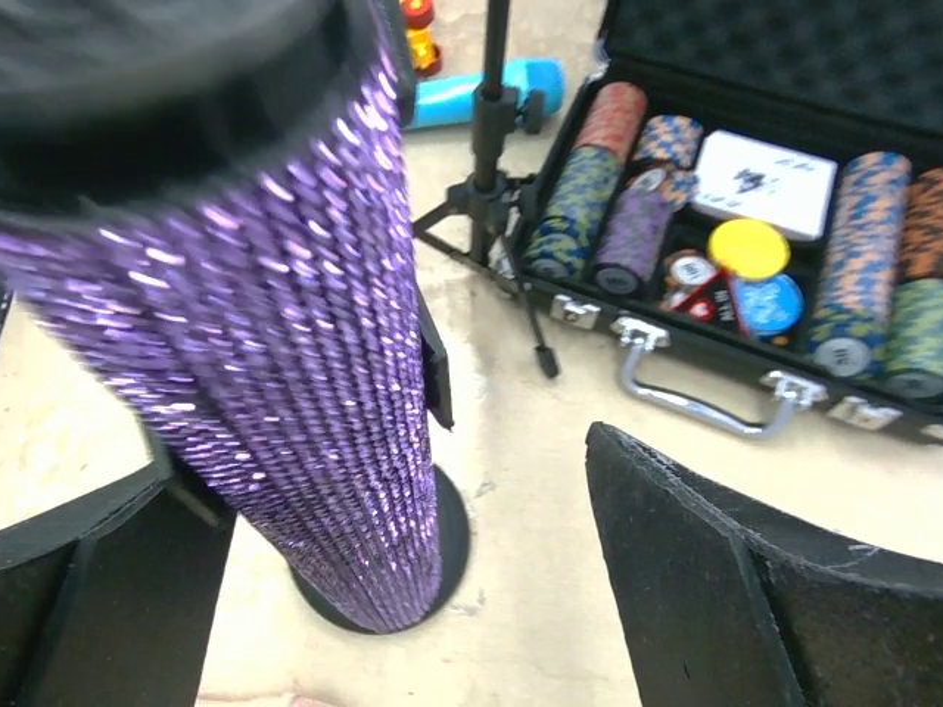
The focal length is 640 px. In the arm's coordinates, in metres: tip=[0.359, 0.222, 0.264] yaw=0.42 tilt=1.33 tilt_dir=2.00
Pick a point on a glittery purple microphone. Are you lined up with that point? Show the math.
Glittery purple microphone: at (270, 339)
Going straight down, the gripper lands at: (428, 623)
Gap right in the image ≈ -0.014 m
Gap up in the image ≈ -0.010 m (as if seen from straight overhead; perspective puts the point's pixel above the landing spot)
Image right, in the arm's axes = (cos(yaw), sin(yaw)) = (cos(0.42), sin(0.42)) = (0.913, 0.408)
Image up, in the arm's axes = (-sin(yaw), cos(yaw)) = (-0.408, 0.913)
Move = gap right * image right + gap up * image up = -0.014 * (0.913, 0.408) + (-0.010) * (-0.408, 0.913) = (-0.009, -0.015) m
Target = tip + move = (0.359, 0.222) + (-0.009, -0.015) = (0.350, 0.207) m
Distance to move = sqrt((-0.009)^2 + (-0.015)^2) = 0.017 m
Lined up (within 0.02 m)? 0.017 < 0.02, so yes
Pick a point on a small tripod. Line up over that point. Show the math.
Small tripod: at (498, 177)
Going straight down, the gripper lands at: (428, 623)
Gap right in the image ≈ 0.044 m
Gap up in the image ≈ 0.233 m
Image right, in the arm's axes = (cos(yaw), sin(yaw)) = (cos(0.42), sin(0.42)) = (0.913, 0.408)
Image up, in the arm's axes = (-sin(yaw), cos(yaw)) = (-0.408, 0.913)
Move = gap right * image right + gap up * image up = 0.044 * (0.913, 0.408) + 0.233 * (-0.408, 0.913) = (-0.055, 0.231) m
Target = tip + move = (0.359, 0.222) + (-0.055, 0.231) = (0.304, 0.453) m
Distance to move = sqrt((-0.055)^2 + 0.231^2) = 0.237 m
Lined up to begin with (within 0.02 m)? 0.237 >= 0.02, so no
